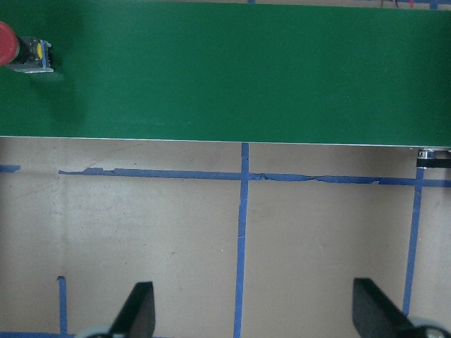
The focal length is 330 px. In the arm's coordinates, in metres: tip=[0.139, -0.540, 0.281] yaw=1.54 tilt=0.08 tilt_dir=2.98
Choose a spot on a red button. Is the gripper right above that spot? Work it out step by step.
Red button: at (8, 39)
Spot straight below the gripper: (234, 204)
Gap right in the image ≈ -0.208 m
Gap up in the image ≈ 0.179 m
Image right, in the arm's axes = (cos(yaw), sin(yaw)) = (cos(1.54), sin(1.54)) = (0.031, 1.000)
Image up, in the arm's axes = (-sin(yaw), cos(yaw)) = (-1.000, 0.031)
Move = gap right × image right + gap up × image up = -0.208 × (0.031, 1.000) + 0.179 × (-1.000, 0.031) = (-0.185, -0.202) m
Goal = tip + move = (0.139, -0.540) + (-0.185, -0.202) = (-0.046, -0.742) m
Distance to move = √((-0.185)² + (-0.202)²) = 0.274 m
Lined up (within 0.02 m)? 0.274 ≥ 0.02, so no
